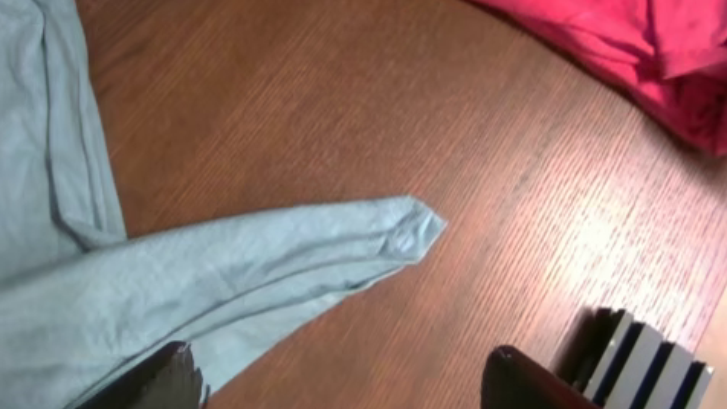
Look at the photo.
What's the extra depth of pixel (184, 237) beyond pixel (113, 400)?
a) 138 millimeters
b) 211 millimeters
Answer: b)
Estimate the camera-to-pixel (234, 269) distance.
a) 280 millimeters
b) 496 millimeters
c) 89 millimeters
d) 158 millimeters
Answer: a)
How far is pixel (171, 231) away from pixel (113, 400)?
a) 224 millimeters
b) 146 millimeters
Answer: a)
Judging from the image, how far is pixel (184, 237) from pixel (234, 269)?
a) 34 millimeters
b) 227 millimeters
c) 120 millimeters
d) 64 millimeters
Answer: a)
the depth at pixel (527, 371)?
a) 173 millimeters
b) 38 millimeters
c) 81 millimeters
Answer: c)
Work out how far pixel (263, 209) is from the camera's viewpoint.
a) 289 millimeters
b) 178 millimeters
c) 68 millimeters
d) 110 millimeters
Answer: a)
